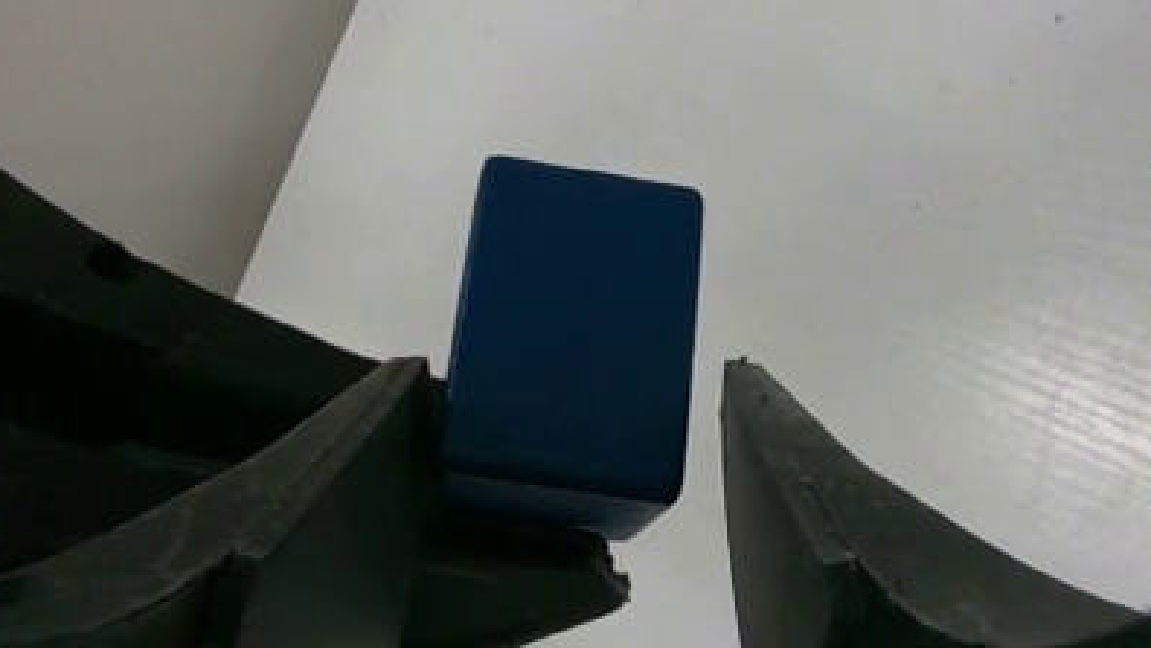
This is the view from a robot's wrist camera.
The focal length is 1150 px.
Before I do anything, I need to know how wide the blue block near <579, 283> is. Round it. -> approx. 1in
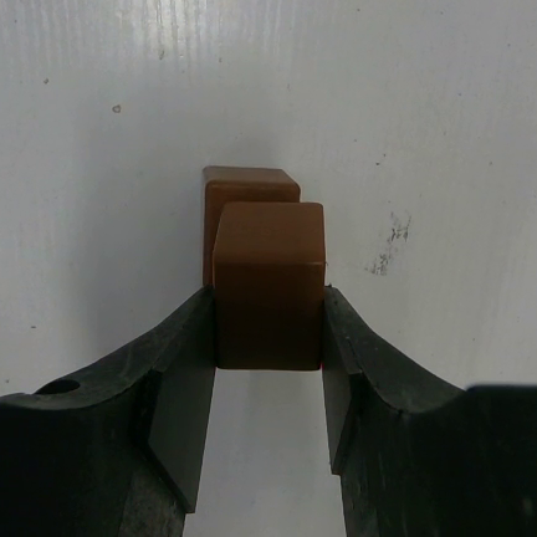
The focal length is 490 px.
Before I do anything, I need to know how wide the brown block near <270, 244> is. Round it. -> approx. 1in
